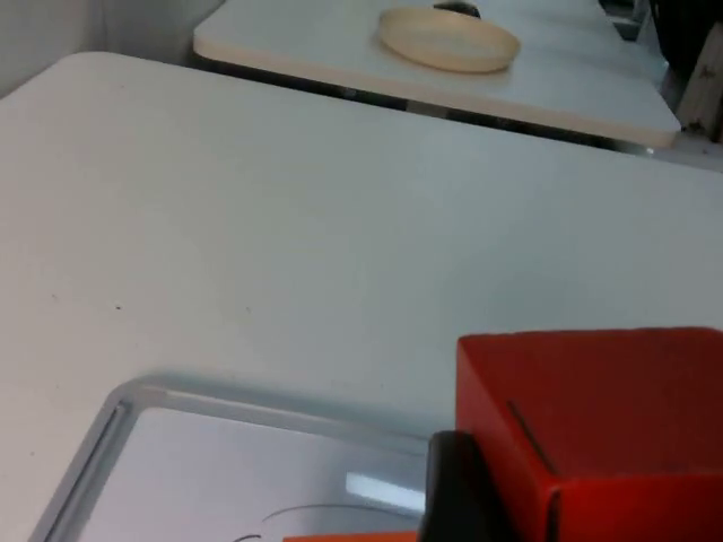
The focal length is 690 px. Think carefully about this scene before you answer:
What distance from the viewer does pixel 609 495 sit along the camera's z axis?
8.3 cm

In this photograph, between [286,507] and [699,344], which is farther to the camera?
[286,507]

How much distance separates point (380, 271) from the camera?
46.4 cm

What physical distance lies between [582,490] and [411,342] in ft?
1.069

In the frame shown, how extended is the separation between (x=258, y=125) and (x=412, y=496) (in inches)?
16.15

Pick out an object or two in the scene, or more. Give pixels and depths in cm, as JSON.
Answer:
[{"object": "pale dish", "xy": [449, 38], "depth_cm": 97.1}]

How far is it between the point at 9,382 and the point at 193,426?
9.4 centimetres

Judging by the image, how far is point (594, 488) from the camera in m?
0.082

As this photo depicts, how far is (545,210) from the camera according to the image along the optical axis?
1.871 ft

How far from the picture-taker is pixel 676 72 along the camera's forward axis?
136.9 centimetres

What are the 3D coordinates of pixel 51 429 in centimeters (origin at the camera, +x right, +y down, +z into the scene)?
(-14.4, 6.7, 32.1)

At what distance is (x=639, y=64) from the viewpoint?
105.3 cm

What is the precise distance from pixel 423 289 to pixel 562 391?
0.354 meters

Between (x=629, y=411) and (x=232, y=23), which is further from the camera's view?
(x=232, y=23)

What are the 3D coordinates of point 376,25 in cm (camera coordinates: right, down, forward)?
(1.6, -36.4, 98.4)

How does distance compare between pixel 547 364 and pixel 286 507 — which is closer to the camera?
pixel 547 364

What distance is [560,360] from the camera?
0.109m

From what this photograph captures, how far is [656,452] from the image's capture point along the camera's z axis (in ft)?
0.284
